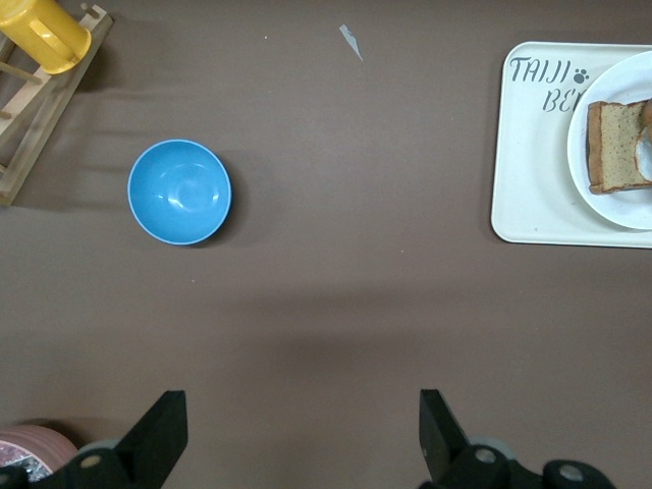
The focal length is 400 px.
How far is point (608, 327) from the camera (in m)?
0.553
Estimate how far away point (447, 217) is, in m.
0.549
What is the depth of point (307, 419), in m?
0.583
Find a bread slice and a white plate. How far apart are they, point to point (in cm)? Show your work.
Bread slice: at (614, 122), depth ≈ 50.0 cm
White plate: at (626, 84), depth ≈ 50.9 cm
Gap across the image ≈ 5.7 cm
Depth gap = 50.9 - 50.0 = 0.9 cm
Total distance = √(gap across the image² + depth gap²) = √(5.7² + 0.9²) = 5.8 cm
